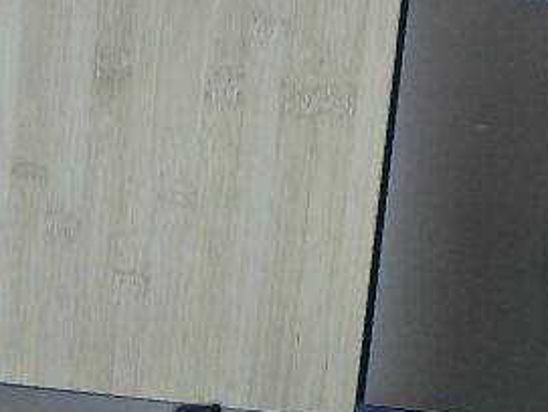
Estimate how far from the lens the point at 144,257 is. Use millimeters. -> Roughly 512 mm
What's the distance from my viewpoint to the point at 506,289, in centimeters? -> Roughly 49.5 cm
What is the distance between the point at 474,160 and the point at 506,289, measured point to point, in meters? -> Roughly 0.073 m
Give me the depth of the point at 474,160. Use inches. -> Roughly 18.9 in
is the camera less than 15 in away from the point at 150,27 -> No
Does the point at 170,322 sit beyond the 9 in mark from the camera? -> Yes
